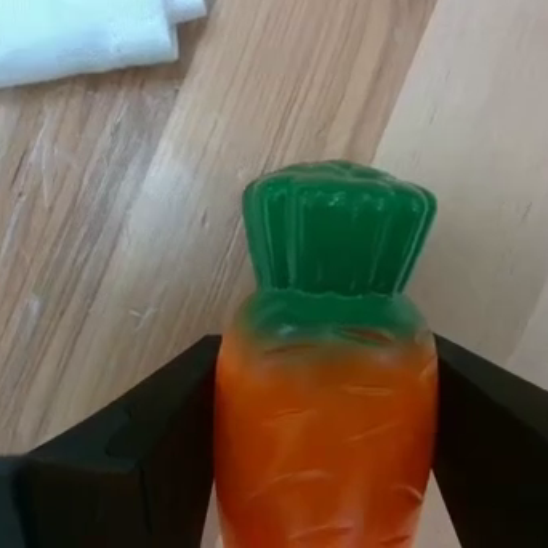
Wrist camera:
Give me the range from the camera to the orange toy carrot near (326,404). Tell me briefly.

About 8.0 cm from the camera.

